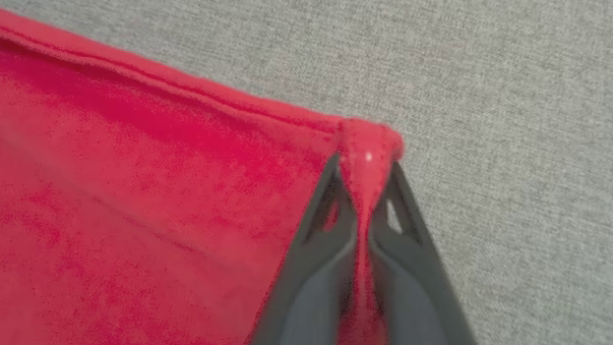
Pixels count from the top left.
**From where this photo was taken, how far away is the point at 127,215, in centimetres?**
approximately 15 cm

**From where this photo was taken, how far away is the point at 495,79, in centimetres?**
approximately 16 cm

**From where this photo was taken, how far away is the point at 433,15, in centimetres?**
approximately 16 cm

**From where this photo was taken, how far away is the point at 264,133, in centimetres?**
approximately 15 cm

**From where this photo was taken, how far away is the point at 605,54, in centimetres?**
approximately 16 cm

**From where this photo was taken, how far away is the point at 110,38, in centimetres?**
approximately 17 cm

